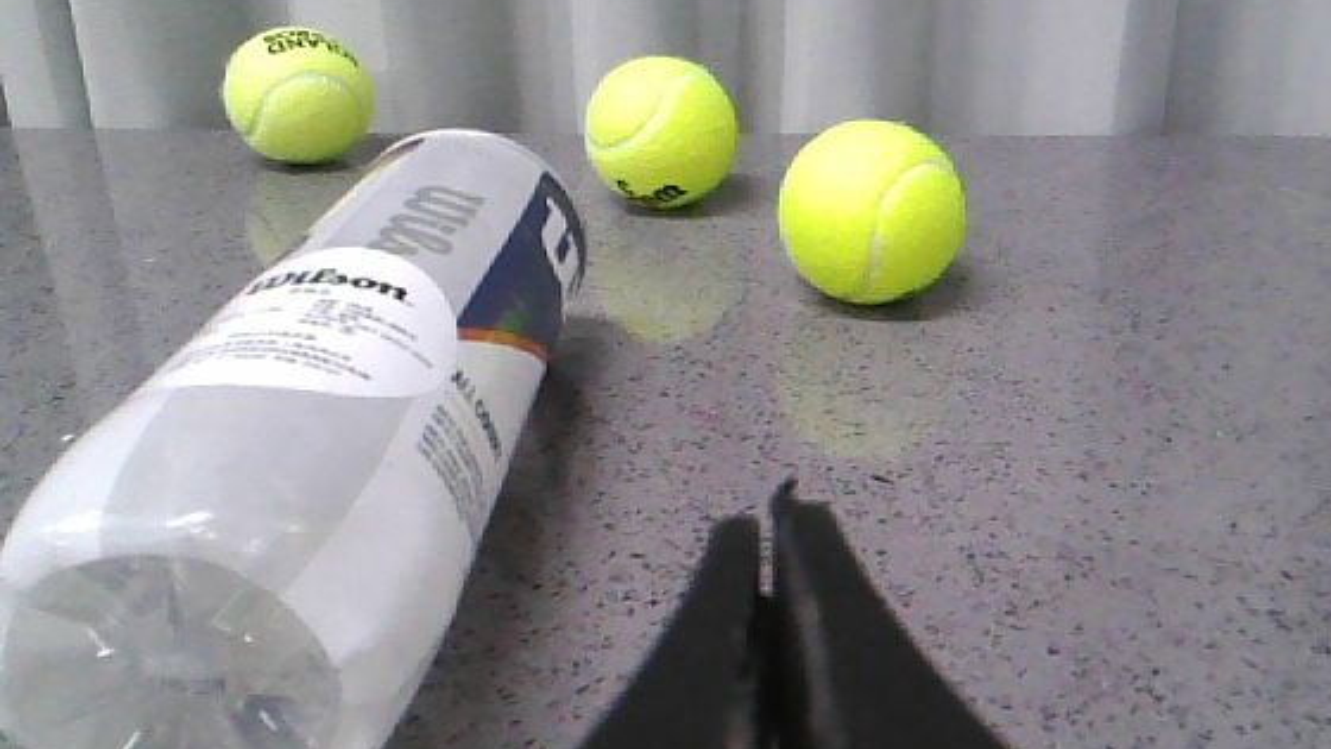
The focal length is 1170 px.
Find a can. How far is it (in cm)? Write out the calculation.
Position in the image: (307, 469)
Endpoints: (153, 375), (464, 582)
Span in pixels = √((464 - 153)² + (582 - 375)²) = 374 px
Actual span ≈ 7.0 cm
Depth = focal length × actual span / span in pixels = 1170 × 7.0 / 374 = 21.9 cm
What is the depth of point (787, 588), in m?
0.10
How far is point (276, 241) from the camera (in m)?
0.49
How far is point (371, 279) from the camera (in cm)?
26.2
